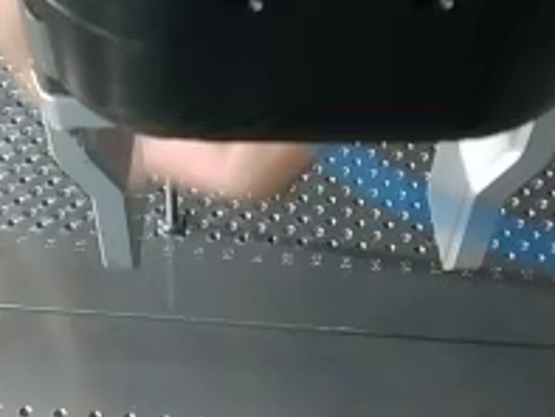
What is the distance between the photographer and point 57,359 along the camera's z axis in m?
0.516

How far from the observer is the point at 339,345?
21.26 inches

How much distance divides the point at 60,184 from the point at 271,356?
20.2 cm

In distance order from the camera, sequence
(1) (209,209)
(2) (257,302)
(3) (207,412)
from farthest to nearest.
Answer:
(1) (209,209) > (2) (257,302) > (3) (207,412)

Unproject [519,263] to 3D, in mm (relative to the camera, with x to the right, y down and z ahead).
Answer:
(164, 37, 594)

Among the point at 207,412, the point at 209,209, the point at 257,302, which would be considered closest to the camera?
the point at 207,412

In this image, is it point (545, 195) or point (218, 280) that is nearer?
point (218, 280)

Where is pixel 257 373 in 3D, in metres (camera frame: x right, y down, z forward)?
(-0.012, 0.100, 0.522)

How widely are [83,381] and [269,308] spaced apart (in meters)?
0.126

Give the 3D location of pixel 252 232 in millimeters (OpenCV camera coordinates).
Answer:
(-18, 17, 594)

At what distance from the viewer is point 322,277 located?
0.573m

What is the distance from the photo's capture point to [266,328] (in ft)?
1.790

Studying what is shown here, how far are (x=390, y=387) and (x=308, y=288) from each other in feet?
0.279

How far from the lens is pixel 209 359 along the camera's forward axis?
0.525 meters

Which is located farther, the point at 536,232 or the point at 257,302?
the point at 536,232

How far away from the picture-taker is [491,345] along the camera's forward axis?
548mm

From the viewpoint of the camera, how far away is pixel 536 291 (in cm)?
58.0

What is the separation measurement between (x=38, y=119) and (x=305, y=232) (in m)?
0.227

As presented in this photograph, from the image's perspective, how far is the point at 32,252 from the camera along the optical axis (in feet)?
1.860

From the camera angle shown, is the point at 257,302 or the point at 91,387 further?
the point at 257,302

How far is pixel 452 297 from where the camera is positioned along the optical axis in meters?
0.571

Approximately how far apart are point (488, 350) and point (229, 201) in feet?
0.659

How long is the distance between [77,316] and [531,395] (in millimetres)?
282
